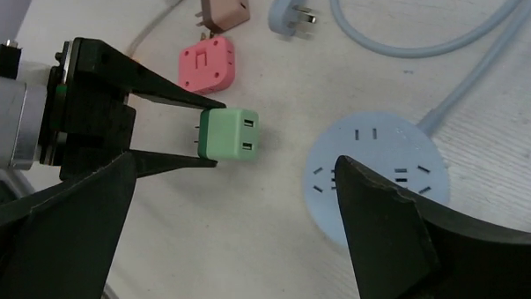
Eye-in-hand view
- To be at the pink plug located at (207, 63), must the round blue socket go farther from the camera or closer to it?
1) farther
2) closer
- 1
- In the camera image, which side of the hand is the pink plug located at (207, 63) on: right or left?
1) right
2) left
- 2
- Say the gripper slides left. Does it end up farther from the round blue socket?
1) Yes
2) No
- 1
- If the camera-carrying gripper advances 5 centimetres, do the fingertips stop short of the point even with the green plug located at (228, 134)?
1) Yes
2) No
- 1
